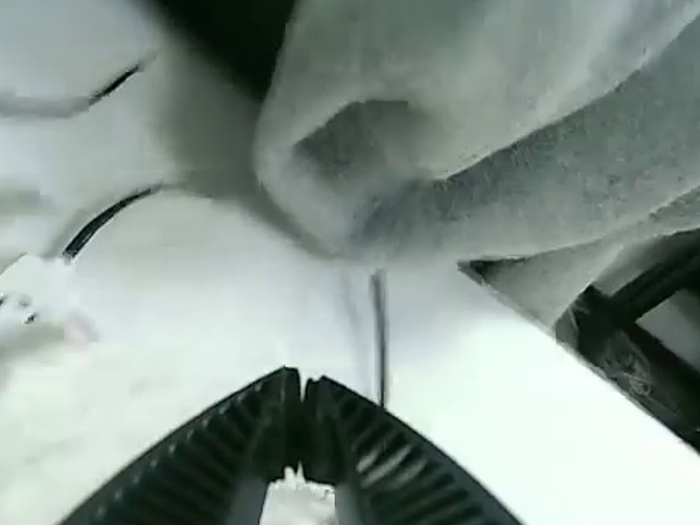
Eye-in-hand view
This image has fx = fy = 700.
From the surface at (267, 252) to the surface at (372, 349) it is 8 cm.
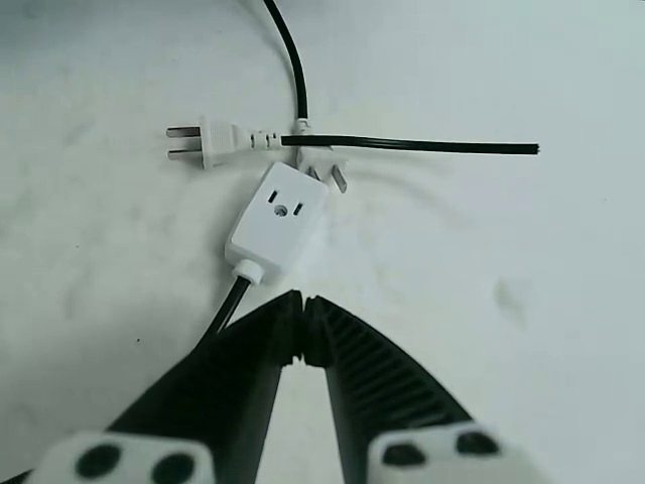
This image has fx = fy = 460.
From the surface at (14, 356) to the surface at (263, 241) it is 10 cm.
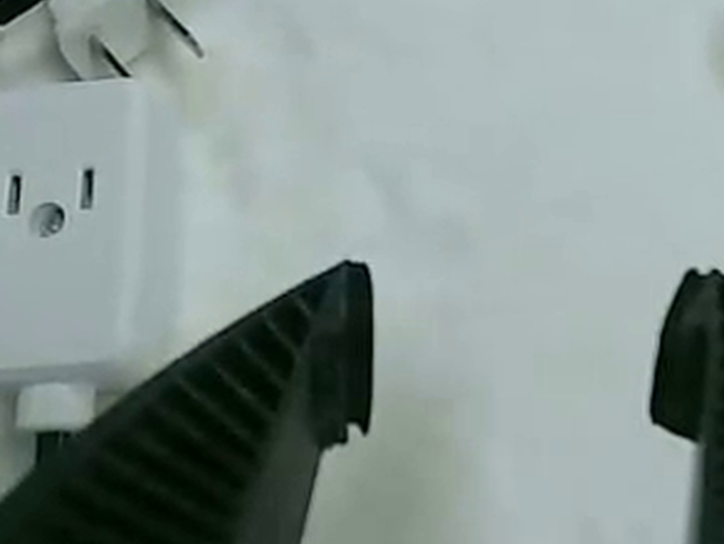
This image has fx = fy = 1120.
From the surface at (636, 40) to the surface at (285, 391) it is 11 cm.
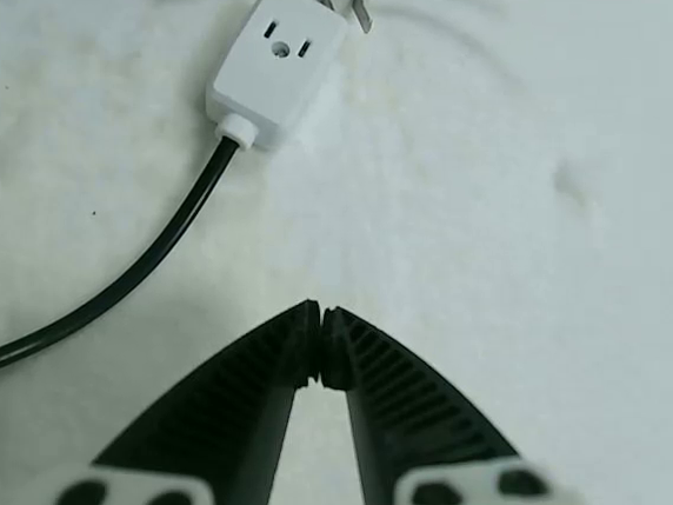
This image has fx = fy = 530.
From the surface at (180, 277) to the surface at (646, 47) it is 23 cm.
